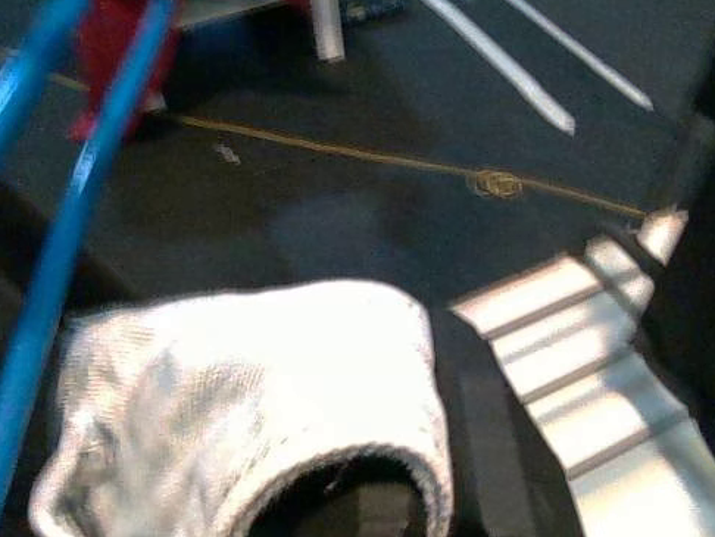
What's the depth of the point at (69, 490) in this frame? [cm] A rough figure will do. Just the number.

10

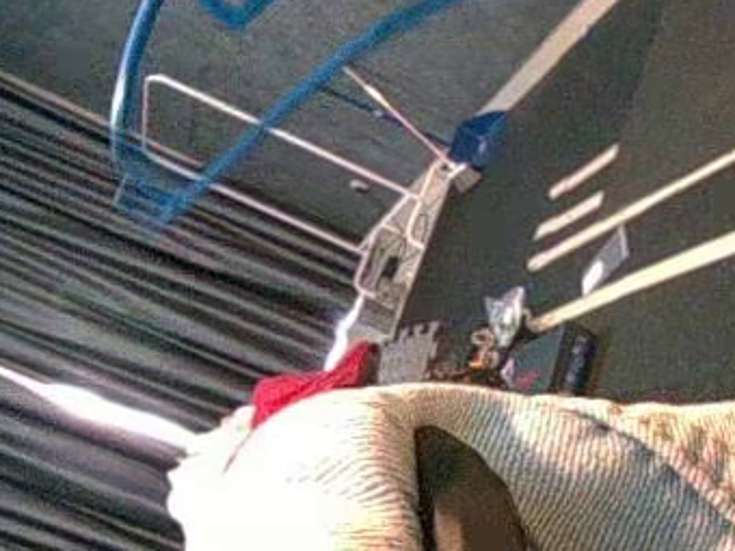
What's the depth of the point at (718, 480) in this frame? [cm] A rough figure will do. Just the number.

11

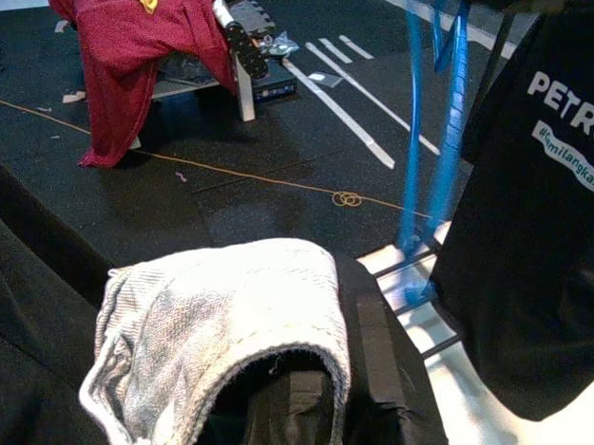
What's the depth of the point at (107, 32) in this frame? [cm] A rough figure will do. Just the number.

105

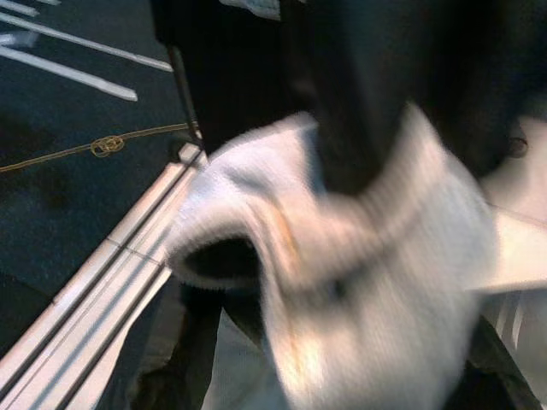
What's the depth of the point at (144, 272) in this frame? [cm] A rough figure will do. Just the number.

85

